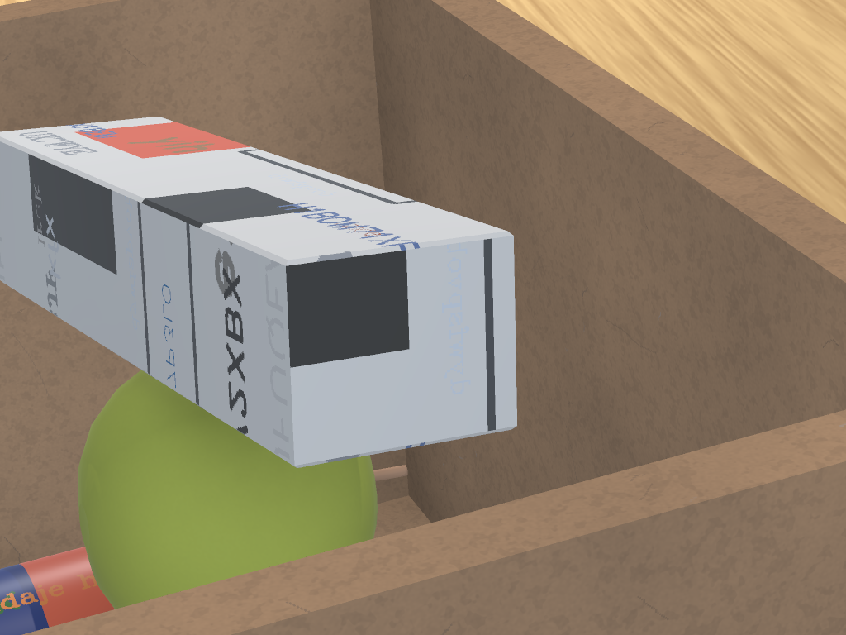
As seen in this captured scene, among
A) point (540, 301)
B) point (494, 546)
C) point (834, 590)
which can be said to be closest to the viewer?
point (494, 546)

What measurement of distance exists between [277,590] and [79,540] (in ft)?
1.047

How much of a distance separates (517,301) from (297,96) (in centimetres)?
9.7

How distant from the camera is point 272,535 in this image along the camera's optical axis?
0.439 m

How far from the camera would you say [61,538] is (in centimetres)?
60.5

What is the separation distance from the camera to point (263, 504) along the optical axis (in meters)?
0.438

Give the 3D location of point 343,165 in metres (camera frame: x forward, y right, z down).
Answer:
(0.593, -0.022, -0.042)

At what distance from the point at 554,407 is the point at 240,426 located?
0.444ft

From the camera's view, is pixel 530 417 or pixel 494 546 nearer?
pixel 494 546

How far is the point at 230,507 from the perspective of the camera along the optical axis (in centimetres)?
43.6

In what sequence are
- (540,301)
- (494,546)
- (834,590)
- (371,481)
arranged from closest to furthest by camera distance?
(494,546), (834,590), (371,481), (540,301)

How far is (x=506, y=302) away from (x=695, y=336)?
0.060 metres

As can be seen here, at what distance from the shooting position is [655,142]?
0.439 meters

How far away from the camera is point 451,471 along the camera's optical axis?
1.974 feet

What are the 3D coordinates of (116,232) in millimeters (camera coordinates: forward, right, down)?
(447, -64, -18)

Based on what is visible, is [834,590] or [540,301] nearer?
[834,590]

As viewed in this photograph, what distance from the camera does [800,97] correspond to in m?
0.929

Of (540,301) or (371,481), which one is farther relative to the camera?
(540,301)

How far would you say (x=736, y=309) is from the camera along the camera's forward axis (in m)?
0.416

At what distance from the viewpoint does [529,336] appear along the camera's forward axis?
1.714 feet

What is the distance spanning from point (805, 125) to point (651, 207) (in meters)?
0.476

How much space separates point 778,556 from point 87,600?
215 mm

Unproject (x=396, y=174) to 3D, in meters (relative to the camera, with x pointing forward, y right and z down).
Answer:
(0.589, -0.007, -0.039)
